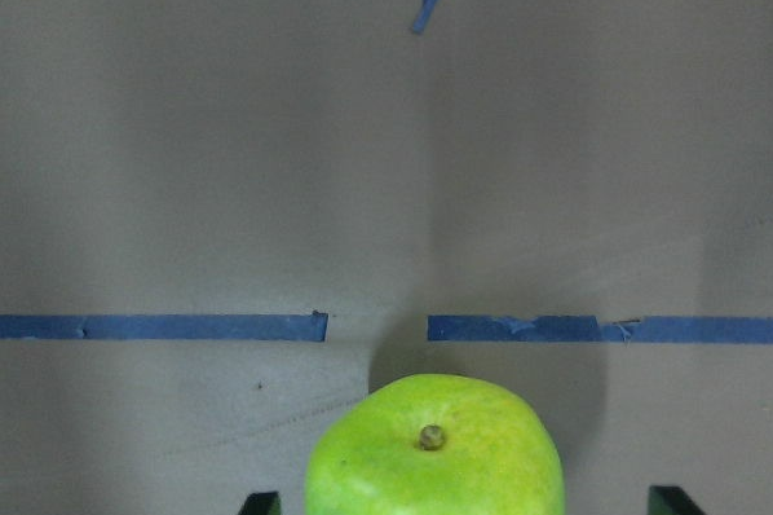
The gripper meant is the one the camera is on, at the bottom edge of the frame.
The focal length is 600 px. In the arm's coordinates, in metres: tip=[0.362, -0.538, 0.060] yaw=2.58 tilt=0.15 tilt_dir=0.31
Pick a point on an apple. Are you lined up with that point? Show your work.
Apple: pixel (434, 487)
Spot straight below the gripper: (460, 502)
Gap right in the picture ≈ -0.007 m
Gap up in the picture ≈ 0.005 m
Picture right, in the arm's axes = (cos(yaw), sin(yaw)) = (cos(2.58), sin(2.58)) = (-0.846, 0.533)
Picture up, in the arm's axes = (-sin(yaw), cos(yaw)) = (-0.533, -0.846)
Move = gap right * picture right + gap up * picture up = -0.007 * (-0.846, 0.533) + 0.005 * (-0.533, -0.846) = (0.003, -0.008) m
New position = tip + move = (0.362, -0.538) + (0.003, -0.008) = (0.365, -0.546) m
Length of the move = sqrt(0.003^2 + (-0.008)^2) = 0.009 m
Lined up (within 0.02 m)? 0.009 < 0.02, so yes
